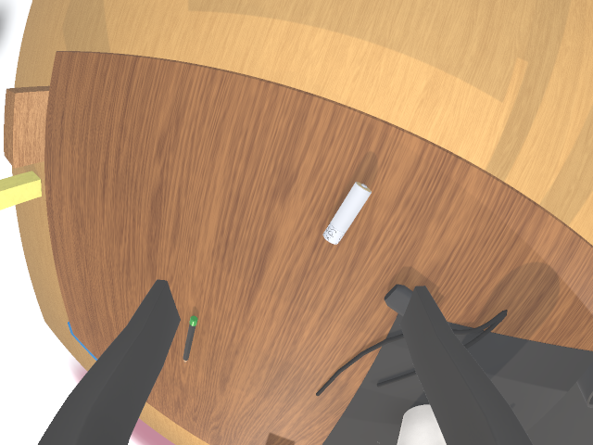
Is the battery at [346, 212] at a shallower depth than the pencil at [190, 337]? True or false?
true
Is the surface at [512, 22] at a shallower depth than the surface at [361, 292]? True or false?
false
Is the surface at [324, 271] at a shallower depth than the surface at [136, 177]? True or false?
true
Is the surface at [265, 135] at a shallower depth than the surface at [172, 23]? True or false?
true
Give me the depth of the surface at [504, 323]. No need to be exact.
20 centimetres
